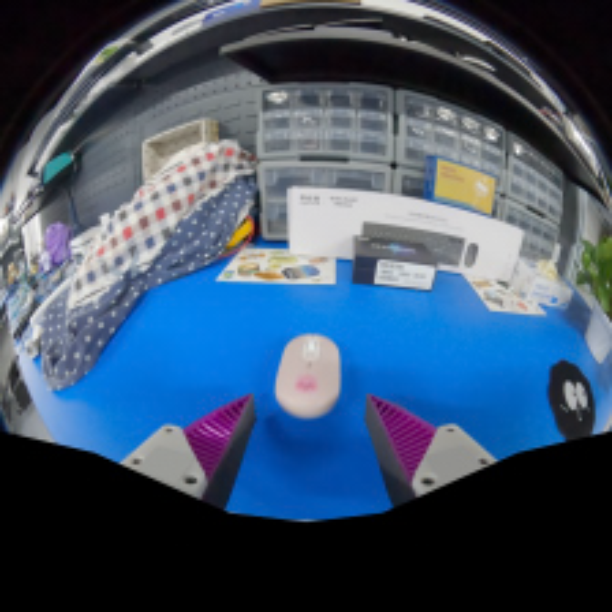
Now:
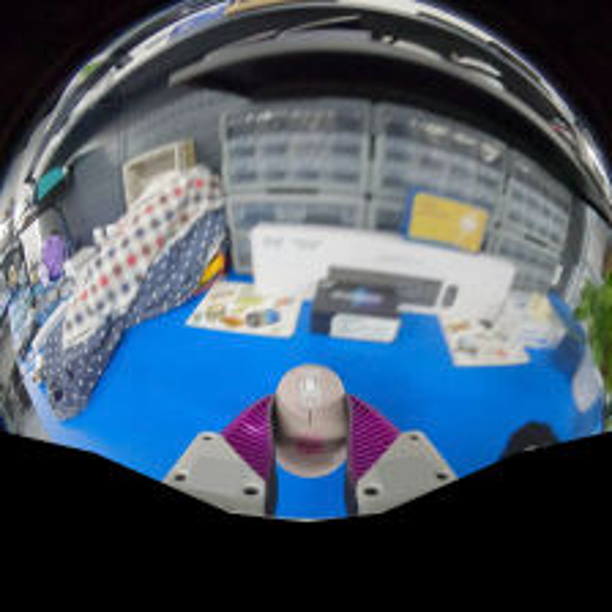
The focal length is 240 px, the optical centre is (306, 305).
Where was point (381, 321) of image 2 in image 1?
[420, 267]
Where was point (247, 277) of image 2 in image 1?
[275, 242]
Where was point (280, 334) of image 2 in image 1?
[322, 283]
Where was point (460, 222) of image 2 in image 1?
[475, 186]
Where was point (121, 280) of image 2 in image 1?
[147, 233]
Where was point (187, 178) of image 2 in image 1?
[218, 146]
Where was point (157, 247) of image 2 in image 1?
[187, 204]
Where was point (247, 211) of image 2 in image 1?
[279, 177]
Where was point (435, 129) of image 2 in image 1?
[447, 112]
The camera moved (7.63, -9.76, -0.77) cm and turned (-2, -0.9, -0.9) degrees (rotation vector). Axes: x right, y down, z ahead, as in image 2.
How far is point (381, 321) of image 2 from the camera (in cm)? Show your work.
In image 1: (420, 267)
Lens distortion: too large to triangulate
Depth ≈ 36.0 cm
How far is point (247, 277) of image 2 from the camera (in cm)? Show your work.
In image 1: (275, 242)
Lens distortion: small
With the camera's turn undone = (275, 242) rotated by (2, 0.9, 0.9) degrees = (280, 233)
Shift in y = 233 - 277 = -44 px
Pixels from centre = 233 - 305 = -72 px
Depth = (focal length * move down - pixels from centre * move ahead) / shift = (240 * (-9.76) - (-72) * (-0.77)) / (-44) = (-2342.4 - 55.44) / (-44) = -2397.84 / (-44) = 54.5 cm
